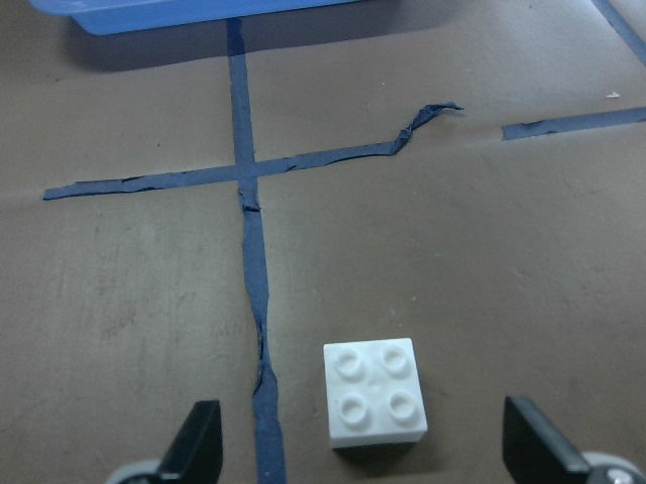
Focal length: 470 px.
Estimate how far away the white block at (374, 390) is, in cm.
14.7
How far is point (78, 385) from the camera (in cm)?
18.1
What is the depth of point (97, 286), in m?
0.205
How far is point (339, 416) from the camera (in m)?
0.151
